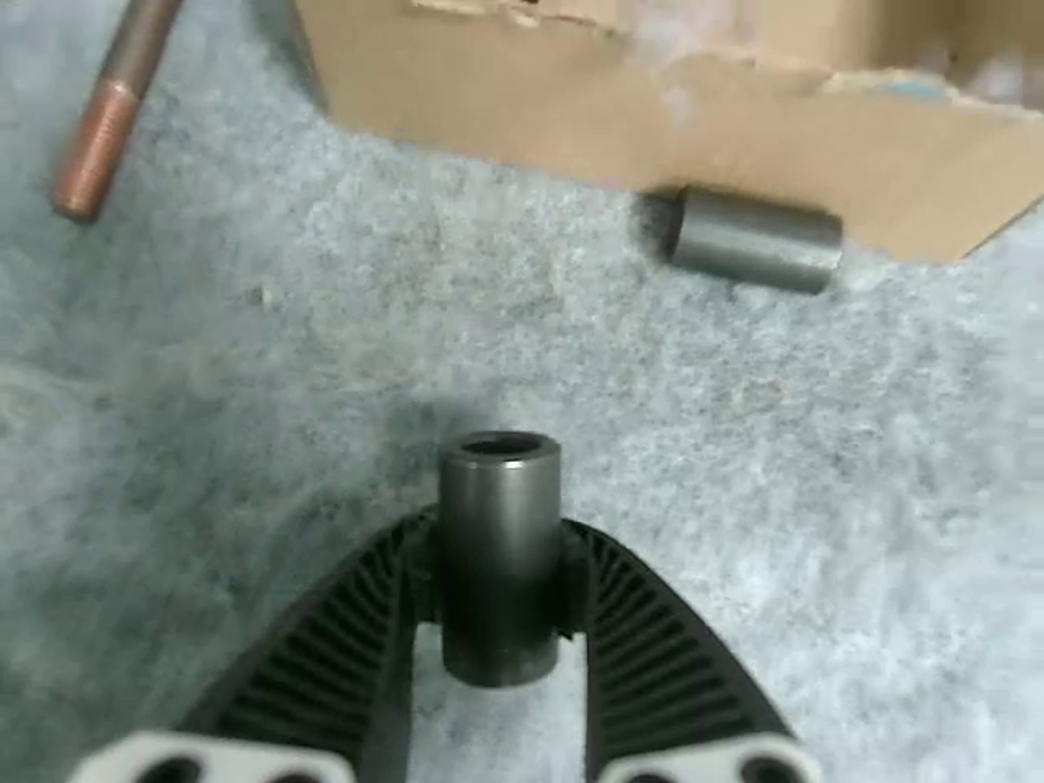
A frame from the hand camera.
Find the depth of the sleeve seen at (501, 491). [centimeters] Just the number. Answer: 10.6
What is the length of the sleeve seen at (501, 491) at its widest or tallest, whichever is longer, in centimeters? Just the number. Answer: 3.9
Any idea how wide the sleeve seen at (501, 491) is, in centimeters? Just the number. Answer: 1.9
